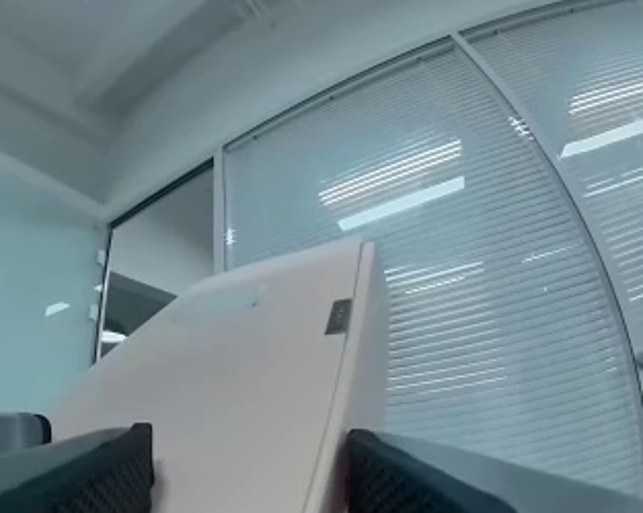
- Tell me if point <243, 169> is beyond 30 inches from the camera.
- Yes
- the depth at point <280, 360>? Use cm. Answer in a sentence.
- Point <280, 360> lies at roughly 12.3 centimeters from the camera.
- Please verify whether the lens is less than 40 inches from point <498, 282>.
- Yes
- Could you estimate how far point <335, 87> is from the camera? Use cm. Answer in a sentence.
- In this image, the depth of point <335, 87> is roughly 124.1 centimeters.
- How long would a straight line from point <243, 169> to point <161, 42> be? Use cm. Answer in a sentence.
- The Euclidean distance from point <243, 169> to point <161, 42> measures 144.8 centimeters.
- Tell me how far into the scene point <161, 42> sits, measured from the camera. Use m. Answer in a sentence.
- The z-distance from the camera to point <161, 42> is 1.774 meters.
